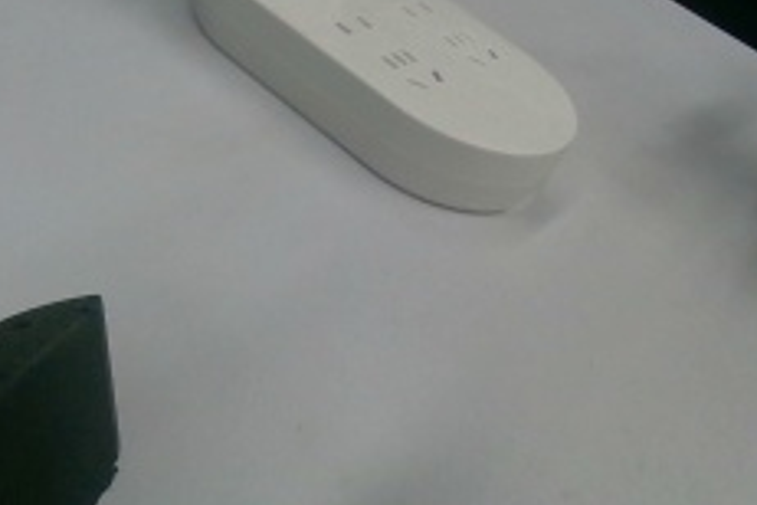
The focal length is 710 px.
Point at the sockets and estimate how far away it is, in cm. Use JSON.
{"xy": [421, 54], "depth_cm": 28.0}
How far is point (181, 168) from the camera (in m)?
0.236
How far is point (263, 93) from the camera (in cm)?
27.9
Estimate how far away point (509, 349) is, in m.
0.232
